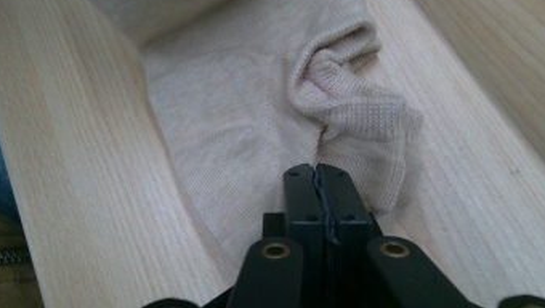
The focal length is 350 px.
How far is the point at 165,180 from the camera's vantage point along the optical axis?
124 millimetres

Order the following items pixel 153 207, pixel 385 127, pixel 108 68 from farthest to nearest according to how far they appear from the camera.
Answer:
pixel 108 68, pixel 153 207, pixel 385 127

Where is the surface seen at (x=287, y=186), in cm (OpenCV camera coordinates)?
(0.3, 0.7, 7.9)

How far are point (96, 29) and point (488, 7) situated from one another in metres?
0.156

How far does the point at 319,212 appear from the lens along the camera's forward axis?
67 millimetres

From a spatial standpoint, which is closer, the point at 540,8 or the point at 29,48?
the point at 540,8

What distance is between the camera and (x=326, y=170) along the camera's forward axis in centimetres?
8.5

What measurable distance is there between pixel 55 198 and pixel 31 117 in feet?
0.119

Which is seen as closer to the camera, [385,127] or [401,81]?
[385,127]

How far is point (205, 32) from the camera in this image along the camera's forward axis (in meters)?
0.139

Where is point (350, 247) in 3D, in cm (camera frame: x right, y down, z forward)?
(1.4, 1.7, 6.2)

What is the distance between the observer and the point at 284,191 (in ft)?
0.253

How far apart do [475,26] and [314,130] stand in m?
0.079

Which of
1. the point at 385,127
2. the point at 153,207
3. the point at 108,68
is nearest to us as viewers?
the point at 385,127

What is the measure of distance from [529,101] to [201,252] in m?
0.124

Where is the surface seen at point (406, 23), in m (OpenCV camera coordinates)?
(0.051, -0.050, 0.133)

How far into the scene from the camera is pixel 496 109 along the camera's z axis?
4.67 inches

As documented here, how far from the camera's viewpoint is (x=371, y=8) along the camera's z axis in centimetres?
13.7

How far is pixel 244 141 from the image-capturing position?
4.54 inches

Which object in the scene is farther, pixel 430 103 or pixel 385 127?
pixel 430 103

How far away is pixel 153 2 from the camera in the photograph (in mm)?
126

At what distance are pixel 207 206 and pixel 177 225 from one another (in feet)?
0.040

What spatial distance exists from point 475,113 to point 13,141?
171 mm
